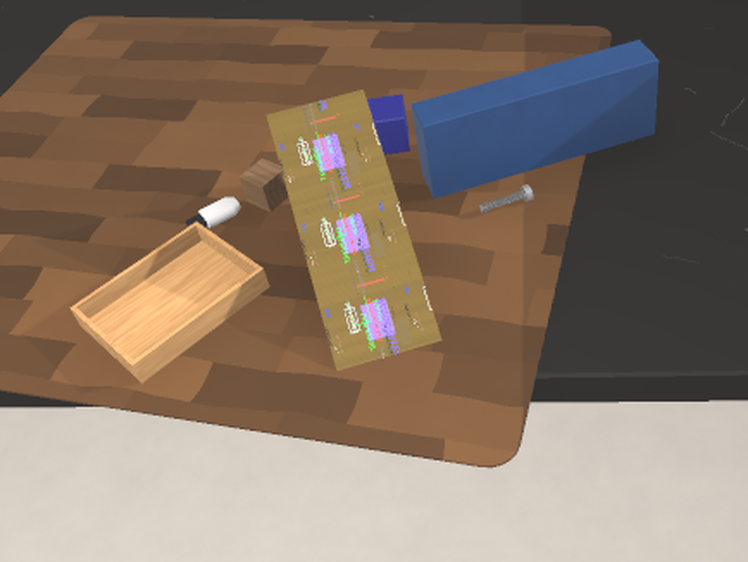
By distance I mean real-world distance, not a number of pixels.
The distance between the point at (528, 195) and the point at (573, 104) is 3 inches.
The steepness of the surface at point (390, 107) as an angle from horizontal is 0 degrees.
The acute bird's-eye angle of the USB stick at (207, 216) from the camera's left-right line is 32 degrees.
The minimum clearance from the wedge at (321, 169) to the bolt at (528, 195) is 2 inches.
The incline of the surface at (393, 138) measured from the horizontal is 90 degrees.
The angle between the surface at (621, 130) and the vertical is 0 degrees.
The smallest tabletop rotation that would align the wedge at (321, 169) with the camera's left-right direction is 77 degrees.
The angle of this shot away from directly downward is 45 degrees.
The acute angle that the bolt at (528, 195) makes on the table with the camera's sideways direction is 17 degrees.
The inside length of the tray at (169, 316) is 4 inches.
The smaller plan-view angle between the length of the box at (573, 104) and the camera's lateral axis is 14 degrees.
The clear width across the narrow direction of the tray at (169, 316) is 3 inches.
